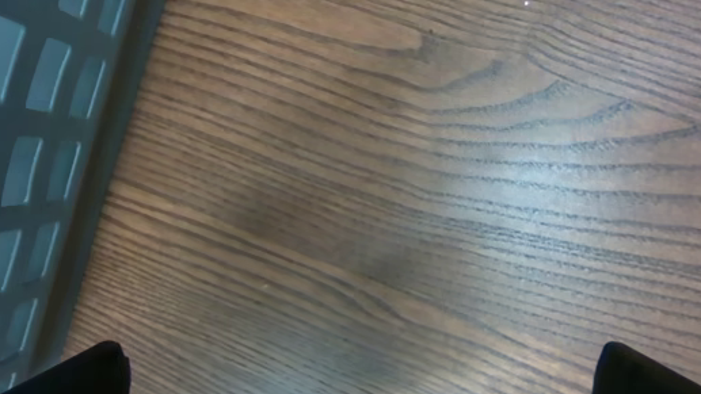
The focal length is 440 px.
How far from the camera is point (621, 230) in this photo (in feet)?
0.675

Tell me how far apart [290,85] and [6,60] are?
0.375 ft

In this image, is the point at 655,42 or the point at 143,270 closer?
the point at 655,42

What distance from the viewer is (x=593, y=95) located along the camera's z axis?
20.7 cm

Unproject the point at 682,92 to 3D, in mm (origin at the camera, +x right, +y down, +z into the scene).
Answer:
(154, -48, 202)

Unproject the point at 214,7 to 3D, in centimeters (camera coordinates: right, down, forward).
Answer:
(-7.0, -9.7, 22.9)

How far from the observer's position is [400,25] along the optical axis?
218 millimetres

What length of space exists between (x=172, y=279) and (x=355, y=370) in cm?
10.8

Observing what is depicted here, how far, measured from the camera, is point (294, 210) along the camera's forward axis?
0.225 m

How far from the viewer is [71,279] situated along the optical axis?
0.754 feet

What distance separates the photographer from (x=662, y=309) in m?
0.204

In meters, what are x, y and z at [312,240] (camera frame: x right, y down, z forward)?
(-0.019, 0.022, 0.224)

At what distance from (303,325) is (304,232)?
48 mm

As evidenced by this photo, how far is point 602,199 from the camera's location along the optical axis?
20.7 cm

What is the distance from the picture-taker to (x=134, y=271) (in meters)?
0.236

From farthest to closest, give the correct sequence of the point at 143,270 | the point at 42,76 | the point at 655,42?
the point at 143,270 > the point at 655,42 > the point at 42,76

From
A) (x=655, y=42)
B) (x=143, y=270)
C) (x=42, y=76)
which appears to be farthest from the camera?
(x=143, y=270)

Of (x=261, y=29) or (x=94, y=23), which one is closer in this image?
(x=94, y=23)

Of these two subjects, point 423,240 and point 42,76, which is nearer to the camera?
point 42,76

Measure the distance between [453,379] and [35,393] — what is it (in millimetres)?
188

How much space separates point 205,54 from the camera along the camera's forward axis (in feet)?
0.755

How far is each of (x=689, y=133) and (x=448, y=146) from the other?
111mm

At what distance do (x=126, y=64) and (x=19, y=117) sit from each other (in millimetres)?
69
